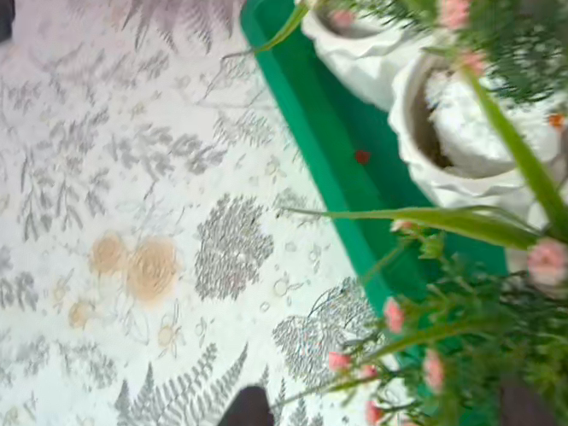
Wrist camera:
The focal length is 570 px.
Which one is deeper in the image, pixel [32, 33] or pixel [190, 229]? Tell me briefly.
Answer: Probably pixel [32, 33].
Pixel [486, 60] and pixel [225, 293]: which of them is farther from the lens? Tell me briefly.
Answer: Pixel [225, 293], by depth.
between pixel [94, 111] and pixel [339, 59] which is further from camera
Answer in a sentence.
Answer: Pixel [94, 111] lies farther out.
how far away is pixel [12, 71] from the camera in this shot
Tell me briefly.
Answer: 540 millimetres from the camera.
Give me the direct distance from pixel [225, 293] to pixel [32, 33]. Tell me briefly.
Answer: approx 317 millimetres
